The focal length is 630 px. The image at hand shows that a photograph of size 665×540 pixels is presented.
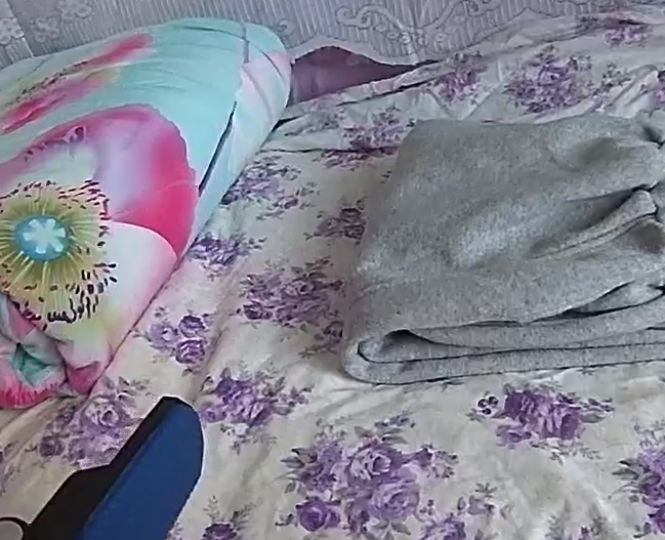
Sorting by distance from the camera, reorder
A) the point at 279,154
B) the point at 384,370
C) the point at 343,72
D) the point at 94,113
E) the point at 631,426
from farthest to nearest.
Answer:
1. the point at 343,72
2. the point at 279,154
3. the point at 94,113
4. the point at 384,370
5. the point at 631,426

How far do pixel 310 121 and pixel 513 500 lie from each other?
460 mm

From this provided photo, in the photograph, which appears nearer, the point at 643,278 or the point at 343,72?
the point at 643,278

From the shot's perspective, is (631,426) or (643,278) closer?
(631,426)

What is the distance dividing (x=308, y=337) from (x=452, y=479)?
0.461ft

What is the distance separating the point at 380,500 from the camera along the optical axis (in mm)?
288

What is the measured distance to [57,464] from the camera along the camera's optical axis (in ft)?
1.033

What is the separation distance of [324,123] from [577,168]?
31.4cm

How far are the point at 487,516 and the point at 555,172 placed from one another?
21.7cm

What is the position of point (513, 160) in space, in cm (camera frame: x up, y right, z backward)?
(7.1, 11.6, -39.2)

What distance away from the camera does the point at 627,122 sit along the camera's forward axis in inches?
15.33

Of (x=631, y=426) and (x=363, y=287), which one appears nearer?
(x=631, y=426)

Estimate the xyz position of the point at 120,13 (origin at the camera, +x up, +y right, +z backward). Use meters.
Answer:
(0.283, -0.254, -0.655)

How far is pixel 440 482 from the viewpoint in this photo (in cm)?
28.9

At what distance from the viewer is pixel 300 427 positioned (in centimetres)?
33.4

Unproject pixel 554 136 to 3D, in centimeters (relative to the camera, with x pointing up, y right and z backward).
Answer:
(8.8, 14.5, -39.0)

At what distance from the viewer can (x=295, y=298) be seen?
430 mm

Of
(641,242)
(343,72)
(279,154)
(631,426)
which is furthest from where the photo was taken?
(343,72)

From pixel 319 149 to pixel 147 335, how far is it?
271 millimetres

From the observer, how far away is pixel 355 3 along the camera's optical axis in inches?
24.39

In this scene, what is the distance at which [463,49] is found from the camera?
0.595 m

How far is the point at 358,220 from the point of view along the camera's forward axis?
0.495 meters

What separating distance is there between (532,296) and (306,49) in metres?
0.443
